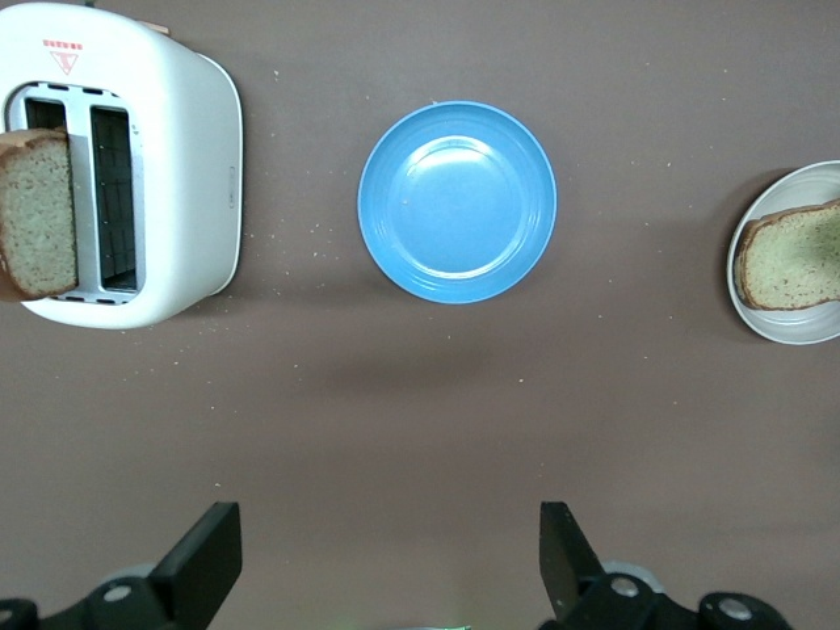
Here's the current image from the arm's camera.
Would shoving the toaster rightward bring it closer to the middle of the picture?
Yes

Scanning the photo from its left edge to its right, does the centre come after or before the toaster?
After

